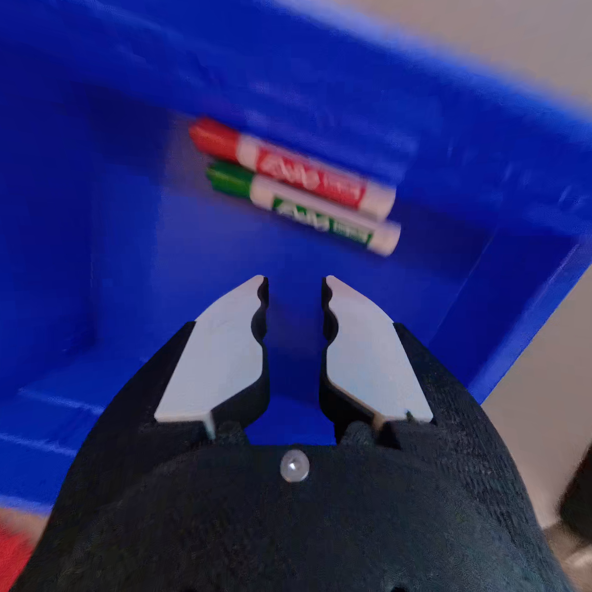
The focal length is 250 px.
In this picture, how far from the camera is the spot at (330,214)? 0.149 m.
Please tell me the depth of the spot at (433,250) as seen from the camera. 0.172 m.
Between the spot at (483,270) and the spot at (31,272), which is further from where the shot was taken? The spot at (483,270).
